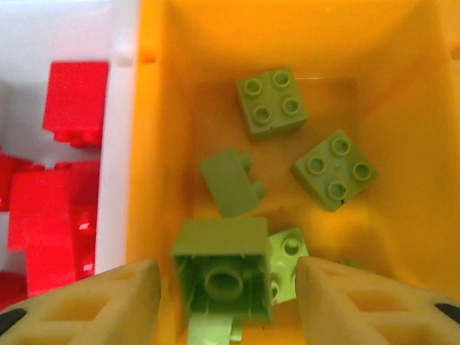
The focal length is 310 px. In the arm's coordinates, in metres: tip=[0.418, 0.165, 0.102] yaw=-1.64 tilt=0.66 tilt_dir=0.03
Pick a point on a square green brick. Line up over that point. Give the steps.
Square green brick: pixel (288, 246)
Where the gripper would land: (238, 250)
Offset right in the image: about 0.026 m
Offset up in the image: about 0.004 m
Image right, in the arm's axes = (cos(yaw), sin(yaw)) = (cos(-1.64), sin(-1.64)) = (-0.069, -0.998)
Image up, in the arm's axes = (-sin(yaw), cos(yaw)) = (0.998, -0.069)
Move = offset right * image right + offset up * image up = 0.026 * (-0.069, -0.998) + 0.004 * (0.998, -0.069) = (0.002, -0.026) m
New position = tip + move = (0.418, 0.165) + (0.002, -0.026) = (0.420, 0.139) m
Distance to move = sqrt(0.002^2 + (-0.026)^2) = 0.026 m
Lined up to begin with (within 0.02 m)? 0.026 >= 0.02, so no
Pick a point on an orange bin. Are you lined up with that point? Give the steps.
Orange bin: pixel (373, 43)
Where the gripper would land: (238, 250)
Offset right in the image: about 0.068 m
Offset up in the image: about 0.097 m
Image right, in the arm's axes = (cos(yaw), sin(yaw)) = (cos(-1.64), sin(-1.64)) = (-0.069, -0.998)
Image up, in the arm's axes = (-sin(yaw), cos(yaw)) = (0.998, -0.069)
Move = offset right * image right + offset up * image up = 0.068 * (-0.069, -0.998) + 0.097 * (0.998, -0.069) = (0.092, -0.075) m
New position = tip + move = (0.418, 0.165) + (0.092, -0.075) = (0.510, 0.090) m
Distance to move = sqrt(0.092^2 + (-0.075)^2) = 0.119 m
Lined up (within 0.02 m)? 0.119 >= 0.02, so no
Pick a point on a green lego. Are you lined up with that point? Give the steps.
Green lego: pixel (335, 170)
Where the gripper would land: (238, 250)
Offset right in the image: about 0.051 m
Offset up in the image: about 0.040 m
Image right, in the arm's axes = (cos(yaw), sin(yaw)) = (cos(-1.64), sin(-1.64)) = (-0.069, -0.998)
Image up, in the arm's axes = (-sin(yaw), cos(yaw)) = (0.998, -0.069)
Move = offset right * image right + offset up * image up = 0.051 * (-0.069, -0.998) + 0.040 * (0.998, -0.069) = (0.036, -0.054) m
New position = tip + move = (0.418, 0.165) + (0.036, -0.054) = (0.454, 0.111) m
Distance to move = sqrt(0.036^2 + (-0.054)^2) = 0.065 m
Lined up (within 0.02 m)? 0.065 >= 0.02, so no
